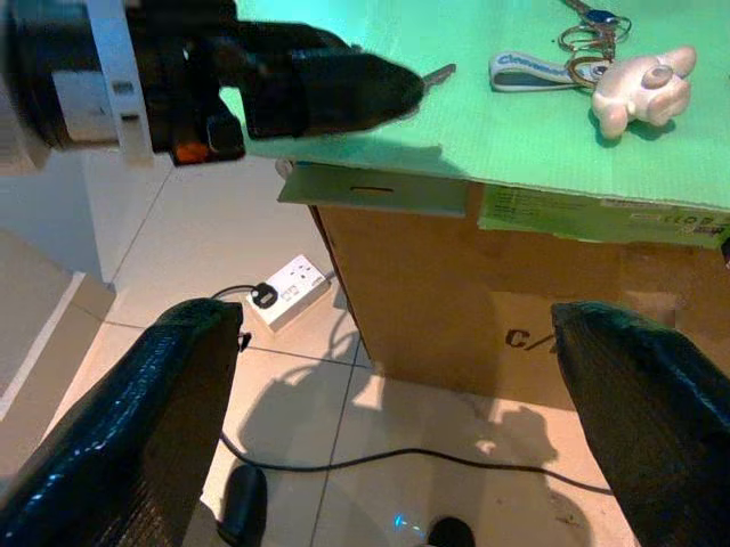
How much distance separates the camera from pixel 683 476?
0.063 m

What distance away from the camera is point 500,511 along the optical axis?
0.641 m

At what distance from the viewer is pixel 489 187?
0.802ft

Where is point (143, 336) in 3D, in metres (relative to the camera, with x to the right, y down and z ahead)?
(-0.037, 0.011, 0.075)

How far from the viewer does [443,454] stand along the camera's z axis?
0.688m

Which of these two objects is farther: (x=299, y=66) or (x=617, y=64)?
(x=617, y=64)

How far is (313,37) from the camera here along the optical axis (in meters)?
0.174

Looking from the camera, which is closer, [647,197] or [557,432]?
[647,197]

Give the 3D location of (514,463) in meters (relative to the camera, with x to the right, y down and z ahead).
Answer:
(0.216, 0.280, 0.666)

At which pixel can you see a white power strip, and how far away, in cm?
(290, 285), 83.7 cm

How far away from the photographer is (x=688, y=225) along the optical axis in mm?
231

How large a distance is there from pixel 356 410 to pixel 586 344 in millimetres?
689

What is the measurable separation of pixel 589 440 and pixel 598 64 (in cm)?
22.8

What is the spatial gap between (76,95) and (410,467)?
0.667m

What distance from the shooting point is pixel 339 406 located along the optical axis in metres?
0.747

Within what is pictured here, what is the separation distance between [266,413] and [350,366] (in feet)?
0.521

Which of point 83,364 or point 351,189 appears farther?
point 83,364

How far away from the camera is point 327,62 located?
16.1 centimetres
